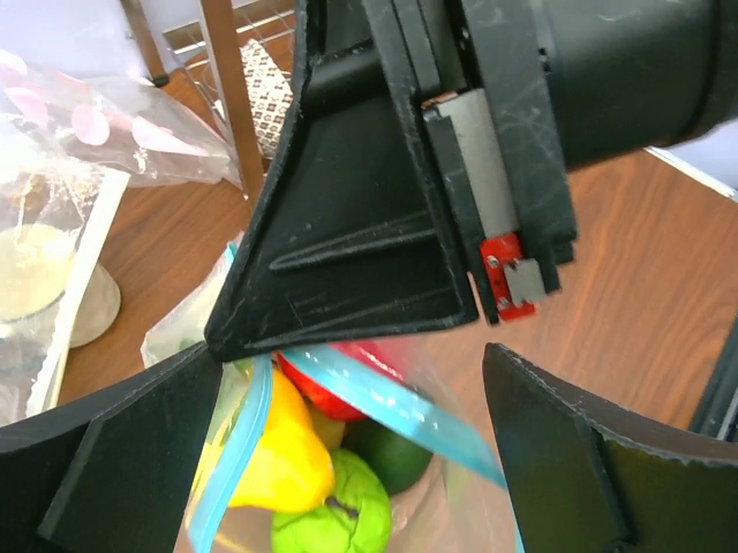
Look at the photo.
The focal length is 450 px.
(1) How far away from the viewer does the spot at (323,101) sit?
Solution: About 9.9 cm.
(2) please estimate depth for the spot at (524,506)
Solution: Depth: 11.0 cm.
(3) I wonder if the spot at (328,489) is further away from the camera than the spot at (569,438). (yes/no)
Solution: yes
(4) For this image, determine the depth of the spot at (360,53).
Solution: That's 9.2 cm.
